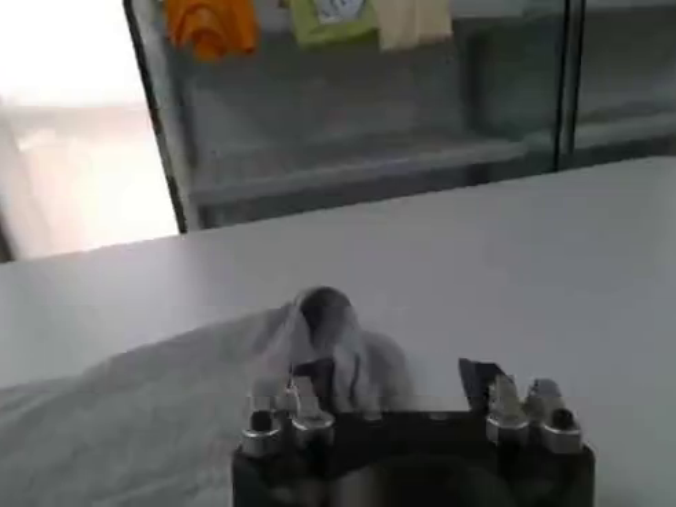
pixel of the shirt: column 121, row 412
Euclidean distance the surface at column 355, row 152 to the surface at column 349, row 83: 11 inches
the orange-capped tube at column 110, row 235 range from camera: not in view
